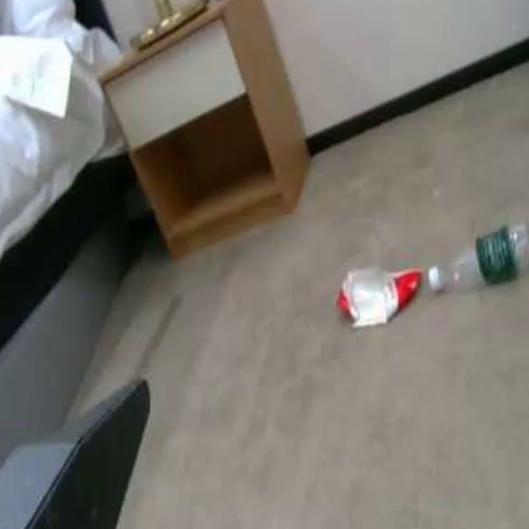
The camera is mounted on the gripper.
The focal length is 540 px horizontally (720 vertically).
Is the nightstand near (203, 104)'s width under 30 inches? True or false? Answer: true
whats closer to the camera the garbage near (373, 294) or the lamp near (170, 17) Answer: the garbage
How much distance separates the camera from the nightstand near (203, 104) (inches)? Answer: approx. 55.3 inches
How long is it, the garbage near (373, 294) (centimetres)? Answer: approx. 14.4 centimetres
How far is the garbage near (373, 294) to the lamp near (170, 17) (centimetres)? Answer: approx. 83.5 centimetres
